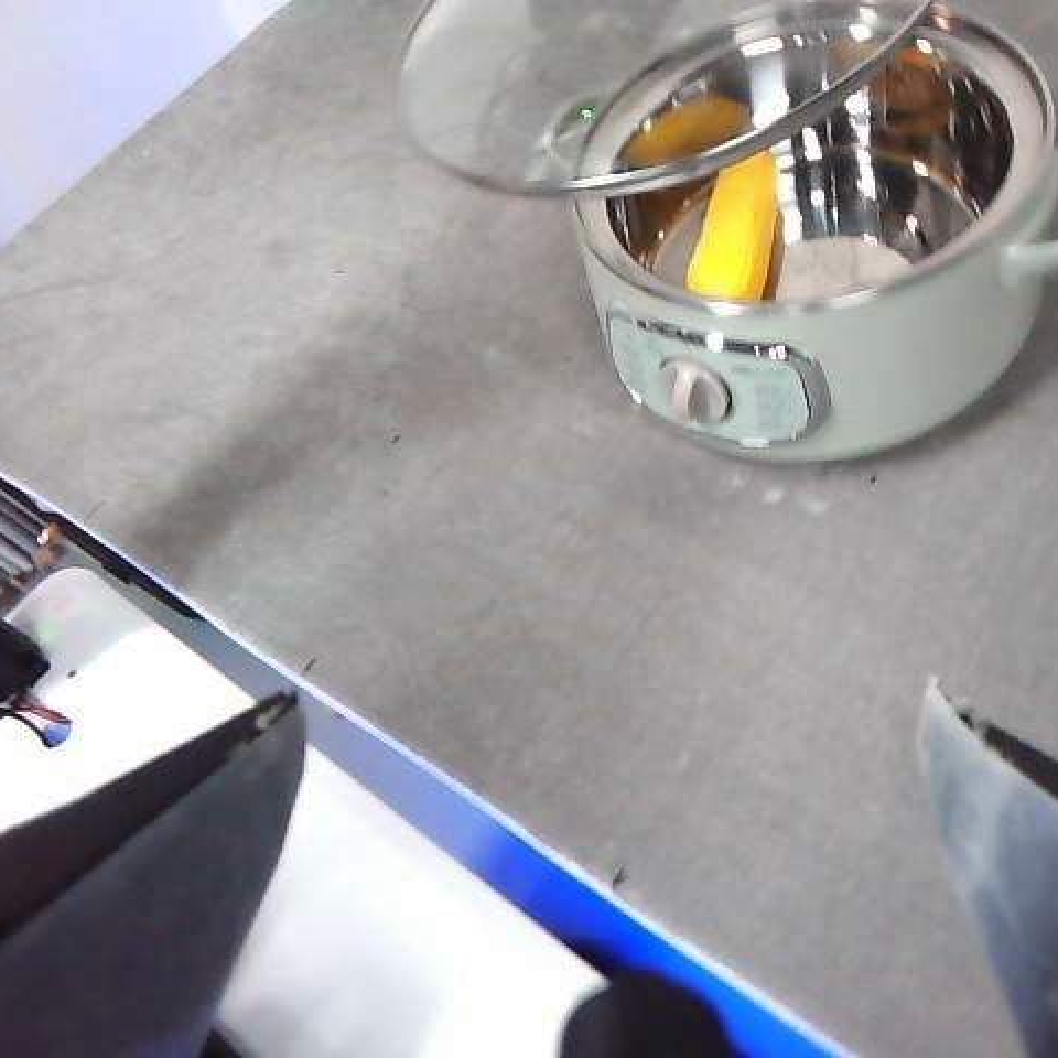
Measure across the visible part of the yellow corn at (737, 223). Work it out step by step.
Real span ≈ 3.8 cm
Edges: (707, 217), (775, 232)
Span in pixels = sqrt((775 - 707)^2 + (232 - 217)^2) = 70 px
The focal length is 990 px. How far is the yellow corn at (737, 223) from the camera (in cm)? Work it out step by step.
Distance from the camera = focal length * real span / span in pixels = 990 * 3.8 / 70 = 53.7 cm
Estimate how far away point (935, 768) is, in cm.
13.4
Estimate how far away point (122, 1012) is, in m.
0.090
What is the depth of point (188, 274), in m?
0.767
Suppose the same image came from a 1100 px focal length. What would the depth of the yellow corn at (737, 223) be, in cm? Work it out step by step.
Distance from the camera = focal length * real span / span in pixels = 1100 * 3.8 / 70 = 59.7 cm
